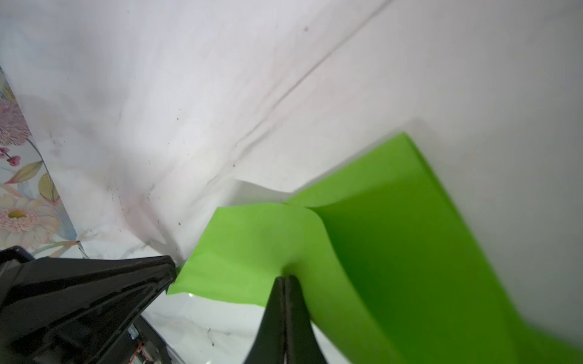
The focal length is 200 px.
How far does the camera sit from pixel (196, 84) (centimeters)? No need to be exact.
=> 9
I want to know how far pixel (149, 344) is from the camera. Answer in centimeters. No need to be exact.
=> 31
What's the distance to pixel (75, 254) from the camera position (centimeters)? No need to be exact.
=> 52
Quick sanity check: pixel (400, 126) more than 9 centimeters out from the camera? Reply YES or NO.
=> NO
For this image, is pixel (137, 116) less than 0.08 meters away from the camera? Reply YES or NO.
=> NO
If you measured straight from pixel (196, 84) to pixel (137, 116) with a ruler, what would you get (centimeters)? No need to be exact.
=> 7
